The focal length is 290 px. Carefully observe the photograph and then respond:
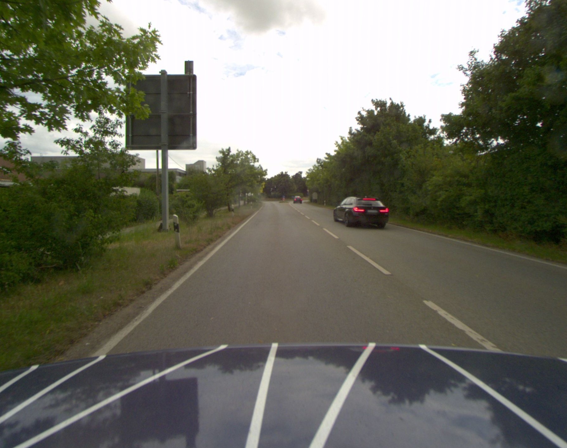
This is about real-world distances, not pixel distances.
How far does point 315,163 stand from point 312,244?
46439mm

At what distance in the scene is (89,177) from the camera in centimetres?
618

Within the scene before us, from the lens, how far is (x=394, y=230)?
501 inches

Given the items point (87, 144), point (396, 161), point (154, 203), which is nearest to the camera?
point (87, 144)

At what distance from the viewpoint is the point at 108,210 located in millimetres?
6272

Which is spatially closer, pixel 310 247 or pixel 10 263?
pixel 10 263

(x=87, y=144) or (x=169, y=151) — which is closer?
(x=87, y=144)

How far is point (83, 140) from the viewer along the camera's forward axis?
571cm

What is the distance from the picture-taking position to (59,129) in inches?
153

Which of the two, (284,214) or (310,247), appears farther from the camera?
(284,214)

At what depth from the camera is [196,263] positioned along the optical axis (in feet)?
24.2

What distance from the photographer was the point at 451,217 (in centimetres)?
1326

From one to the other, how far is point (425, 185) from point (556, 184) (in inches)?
211

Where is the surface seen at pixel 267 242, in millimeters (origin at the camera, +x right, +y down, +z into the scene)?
(-570, 630, 10051)

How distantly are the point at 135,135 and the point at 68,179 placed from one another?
8.28 m

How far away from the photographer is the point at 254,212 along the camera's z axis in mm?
28877

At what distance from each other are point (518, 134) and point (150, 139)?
14359mm

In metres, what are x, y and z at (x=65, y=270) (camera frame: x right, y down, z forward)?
(-4.27, 0.90, 5.59)

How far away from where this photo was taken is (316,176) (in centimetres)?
5508

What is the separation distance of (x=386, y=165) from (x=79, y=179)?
55.7 feet

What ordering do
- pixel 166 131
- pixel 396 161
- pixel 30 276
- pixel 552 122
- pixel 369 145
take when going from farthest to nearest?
pixel 369 145 → pixel 396 161 → pixel 166 131 → pixel 552 122 → pixel 30 276

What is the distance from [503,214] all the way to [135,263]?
38.4 ft

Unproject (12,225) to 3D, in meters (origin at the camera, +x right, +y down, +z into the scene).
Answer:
(-4.68, 0.02, 4.83)
